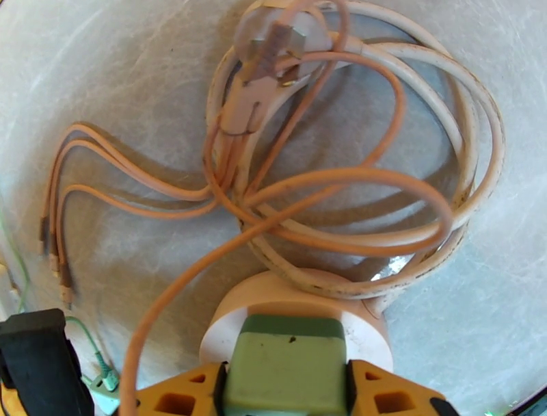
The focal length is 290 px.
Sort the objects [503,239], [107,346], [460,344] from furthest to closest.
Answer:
1. [107,346]
2. [460,344]
3. [503,239]

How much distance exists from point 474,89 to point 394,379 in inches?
4.99

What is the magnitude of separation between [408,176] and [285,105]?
0.07 metres

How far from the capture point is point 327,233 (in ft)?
0.43

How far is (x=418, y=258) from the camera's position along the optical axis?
4.80 inches

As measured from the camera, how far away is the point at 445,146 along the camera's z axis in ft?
0.39

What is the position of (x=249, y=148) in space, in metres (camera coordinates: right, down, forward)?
(-0.014, -0.032, 0.121)

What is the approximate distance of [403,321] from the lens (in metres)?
0.15

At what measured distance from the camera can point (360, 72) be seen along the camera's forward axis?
0.11 m

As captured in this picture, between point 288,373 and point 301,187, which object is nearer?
point 288,373

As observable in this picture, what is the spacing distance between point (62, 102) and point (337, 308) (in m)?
0.20

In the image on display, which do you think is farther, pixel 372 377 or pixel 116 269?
pixel 116 269

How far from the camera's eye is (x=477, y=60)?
4.01 inches

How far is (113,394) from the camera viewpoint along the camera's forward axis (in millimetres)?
174

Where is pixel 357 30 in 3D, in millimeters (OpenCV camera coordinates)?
(35, -89, 107)

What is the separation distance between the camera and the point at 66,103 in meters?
0.13

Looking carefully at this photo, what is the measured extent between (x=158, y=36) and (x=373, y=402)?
0.18 m
